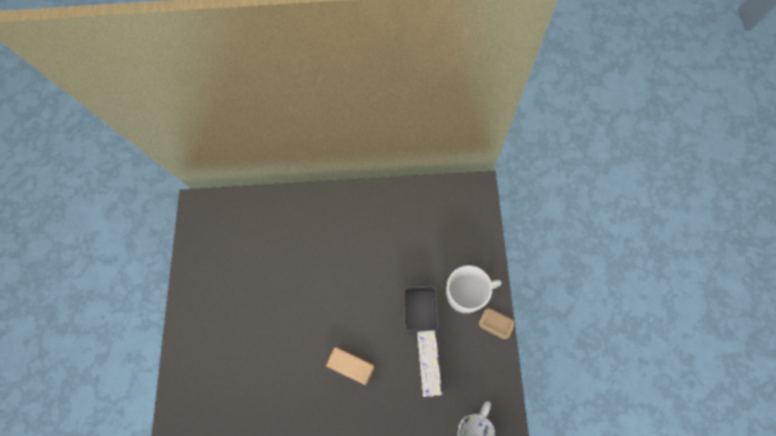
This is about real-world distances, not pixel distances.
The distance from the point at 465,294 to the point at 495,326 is 10.0 centimeters.
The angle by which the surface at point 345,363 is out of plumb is 89 degrees.
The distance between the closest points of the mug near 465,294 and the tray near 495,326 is 1.4 centimeters.
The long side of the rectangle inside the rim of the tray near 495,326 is 6.0 centimeters.
